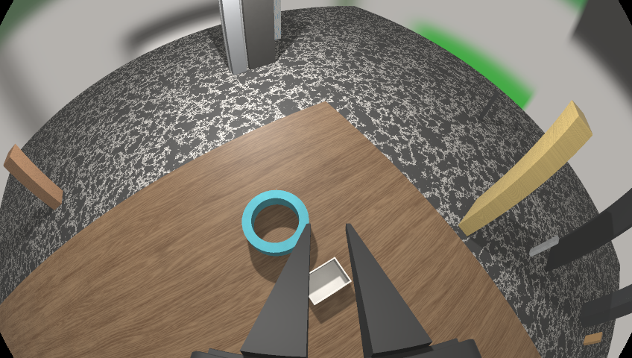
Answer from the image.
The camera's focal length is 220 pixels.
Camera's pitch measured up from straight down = 33 degrees
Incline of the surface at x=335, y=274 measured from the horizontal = 0 degrees
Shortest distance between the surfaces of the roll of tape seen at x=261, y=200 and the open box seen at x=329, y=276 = 43 mm
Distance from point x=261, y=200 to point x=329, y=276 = 163 mm
